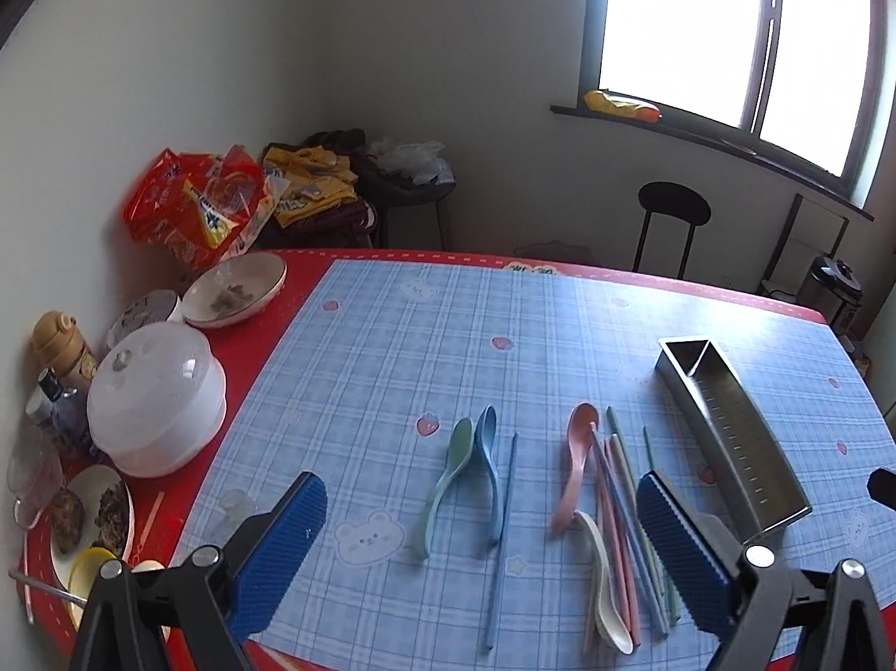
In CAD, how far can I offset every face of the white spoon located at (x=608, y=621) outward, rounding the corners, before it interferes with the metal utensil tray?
0.150m
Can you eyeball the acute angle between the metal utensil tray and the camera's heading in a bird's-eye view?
5 degrees
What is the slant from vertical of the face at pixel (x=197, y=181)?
48 degrees
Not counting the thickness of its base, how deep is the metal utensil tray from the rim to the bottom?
0.040m
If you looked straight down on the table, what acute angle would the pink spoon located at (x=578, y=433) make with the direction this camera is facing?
26 degrees
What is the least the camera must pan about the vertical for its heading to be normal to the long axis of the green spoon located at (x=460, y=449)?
71 degrees
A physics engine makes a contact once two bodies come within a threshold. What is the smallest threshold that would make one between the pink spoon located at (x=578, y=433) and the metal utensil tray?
0.110m
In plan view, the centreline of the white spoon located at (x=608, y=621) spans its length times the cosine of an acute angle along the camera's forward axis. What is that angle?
5 degrees
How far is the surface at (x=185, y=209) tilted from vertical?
36 degrees
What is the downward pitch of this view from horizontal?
41 degrees
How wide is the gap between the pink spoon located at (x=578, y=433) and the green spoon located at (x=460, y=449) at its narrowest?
0.093m
